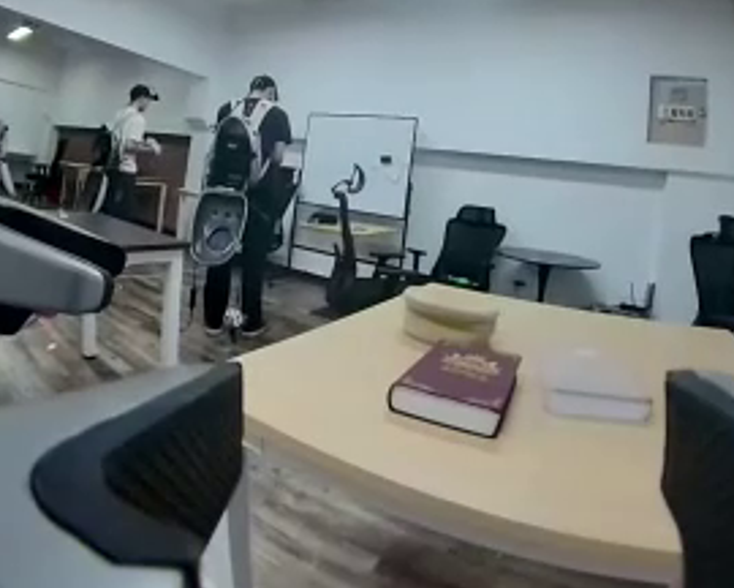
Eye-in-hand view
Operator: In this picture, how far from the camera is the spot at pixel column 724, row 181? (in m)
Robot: Approximately 2.21 m.
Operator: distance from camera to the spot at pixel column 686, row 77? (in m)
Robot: Its depth is about 2.16 m.
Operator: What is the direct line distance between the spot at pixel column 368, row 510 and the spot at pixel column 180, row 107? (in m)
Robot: ~5.23 m
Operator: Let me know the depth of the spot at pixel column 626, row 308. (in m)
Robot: It's 2.66 m away.
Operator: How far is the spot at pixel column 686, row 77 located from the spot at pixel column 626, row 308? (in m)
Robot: Just about 1.83 m.
